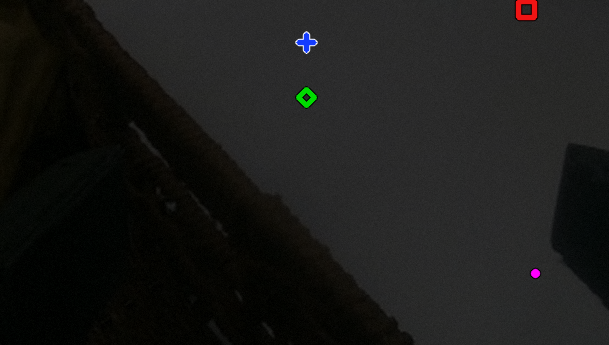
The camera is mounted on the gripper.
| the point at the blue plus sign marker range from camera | 31.7 cm |
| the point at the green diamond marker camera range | 29.0 cm |
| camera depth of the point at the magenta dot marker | 24.0 cm |
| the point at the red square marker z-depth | 35.8 cm |
